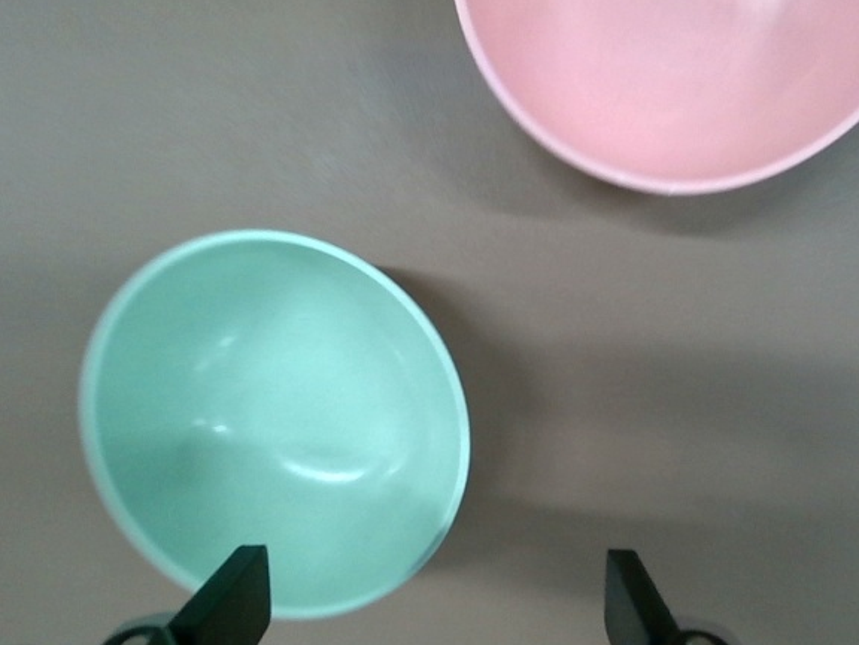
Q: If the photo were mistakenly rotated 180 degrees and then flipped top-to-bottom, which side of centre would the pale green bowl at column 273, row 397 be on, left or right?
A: right
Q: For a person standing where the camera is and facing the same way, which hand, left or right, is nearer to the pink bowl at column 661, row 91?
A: right
